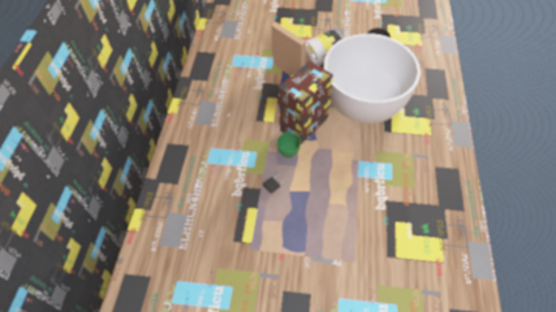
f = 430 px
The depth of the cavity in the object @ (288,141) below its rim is 0.033 meters.
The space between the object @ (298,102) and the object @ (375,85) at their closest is 0.018 meters.
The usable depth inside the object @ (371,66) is 0.097 meters.
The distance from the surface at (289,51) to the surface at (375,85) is 0.244 meters.
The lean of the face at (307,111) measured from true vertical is 0°.
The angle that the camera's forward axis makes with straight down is 33°.
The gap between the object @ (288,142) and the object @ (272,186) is 0.046 meters.
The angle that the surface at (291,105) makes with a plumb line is 0°.
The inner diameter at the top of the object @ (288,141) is 0.053 meters.
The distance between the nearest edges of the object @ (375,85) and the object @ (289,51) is 0.053 meters.
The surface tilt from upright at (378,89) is 90°.
